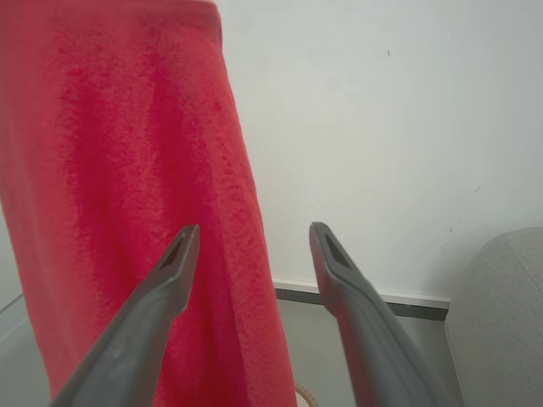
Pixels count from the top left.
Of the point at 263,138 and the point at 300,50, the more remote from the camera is the point at 263,138.
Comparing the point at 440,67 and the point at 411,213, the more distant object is the point at 411,213.
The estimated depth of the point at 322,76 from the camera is fifty-one centimetres.
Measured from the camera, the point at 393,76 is forty-eight centimetres away.
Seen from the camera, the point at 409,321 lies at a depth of sixty-six centimetres.
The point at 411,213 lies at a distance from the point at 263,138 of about thirty-four centimetres.
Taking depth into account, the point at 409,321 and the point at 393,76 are fifty-four centimetres apart.
